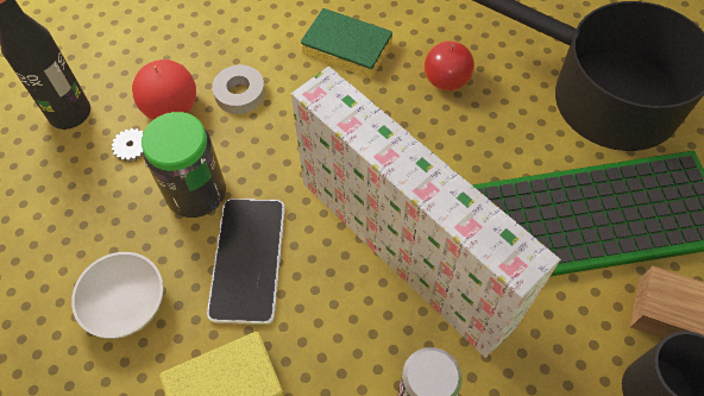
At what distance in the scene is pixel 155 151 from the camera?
0.728 meters

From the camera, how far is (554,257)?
598 mm

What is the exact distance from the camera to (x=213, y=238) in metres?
0.816

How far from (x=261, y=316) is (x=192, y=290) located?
3.62 inches

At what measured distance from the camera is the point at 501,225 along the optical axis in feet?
2.012

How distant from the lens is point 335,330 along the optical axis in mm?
759

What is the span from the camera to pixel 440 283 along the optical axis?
2.311ft

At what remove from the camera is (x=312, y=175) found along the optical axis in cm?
80.3

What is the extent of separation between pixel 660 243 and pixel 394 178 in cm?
35.9

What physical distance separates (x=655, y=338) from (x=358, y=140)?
1.316 feet

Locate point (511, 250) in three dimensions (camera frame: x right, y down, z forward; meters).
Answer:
(0.141, 0.046, 0.601)

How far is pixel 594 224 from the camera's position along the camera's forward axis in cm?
80.6

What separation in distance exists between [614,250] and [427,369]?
31.2cm

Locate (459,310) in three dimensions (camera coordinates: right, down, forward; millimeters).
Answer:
(113, 119, 712)

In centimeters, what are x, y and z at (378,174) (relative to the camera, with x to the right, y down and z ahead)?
(2.5, -2.3, 64.7)

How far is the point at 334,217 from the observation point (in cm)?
82.9
